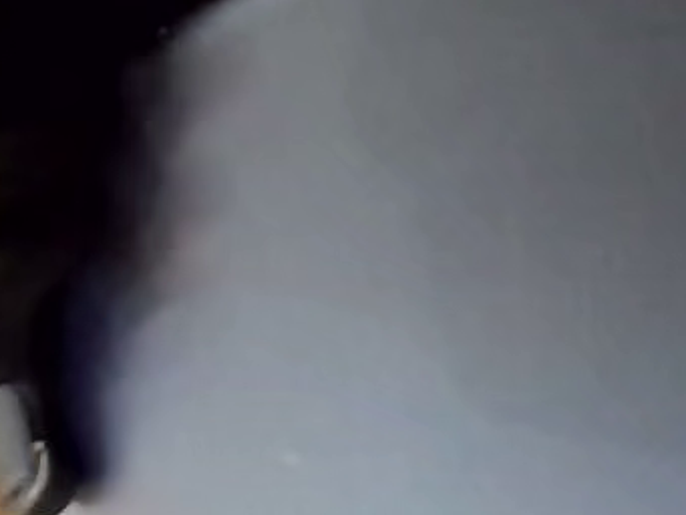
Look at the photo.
The spot at [53, 467] sits 8.2 cm from the camera.
Seen from the camera, the spot at [562, 292] lies at a depth of 6.0 cm.
The distance from the camera to the spot at [97, 447] is 8.5 cm.
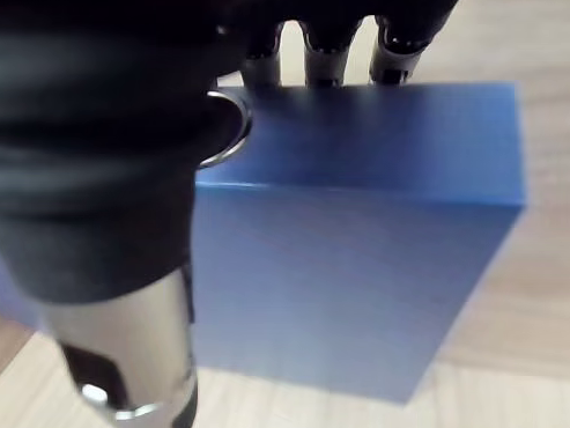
The spot at [177, 355] sits 7.1 cm from the camera.
Seen from the camera, the spot at [201, 300] lies at a depth of 17.1 cm.
The distance from the camera to the spot at [485, 344] is 23.6 cm.
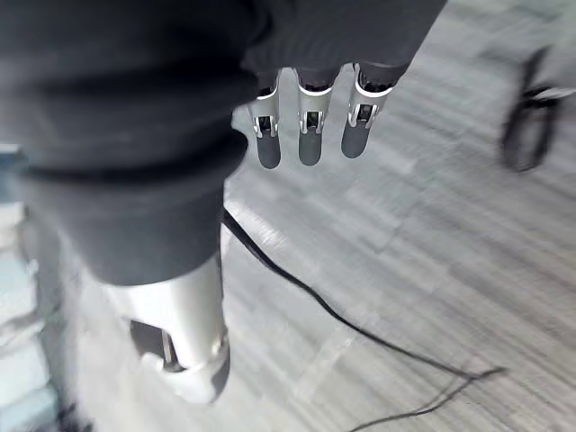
The spot at [414, 218] sits 59.1 cm from the camera.
Seen from the camera, the spot at [343, 178] lies at a depth of 66.5 cm.
The distance from the camera to the spot at [463, 192] is 53.3 cm.
